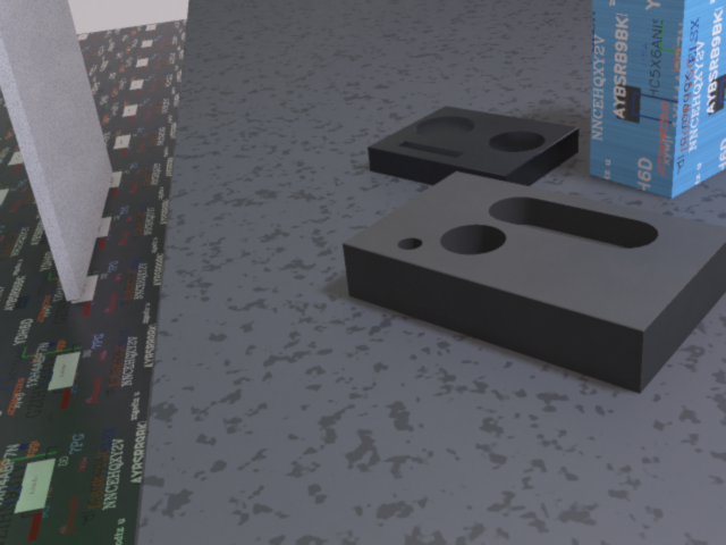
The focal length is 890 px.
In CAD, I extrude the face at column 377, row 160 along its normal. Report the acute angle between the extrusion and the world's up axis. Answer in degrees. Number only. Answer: 90
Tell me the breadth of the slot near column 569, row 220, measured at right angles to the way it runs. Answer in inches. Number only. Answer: 1.4
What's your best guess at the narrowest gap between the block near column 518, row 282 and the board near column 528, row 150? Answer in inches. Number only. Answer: 1.4
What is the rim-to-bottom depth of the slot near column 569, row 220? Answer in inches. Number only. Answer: 0.7
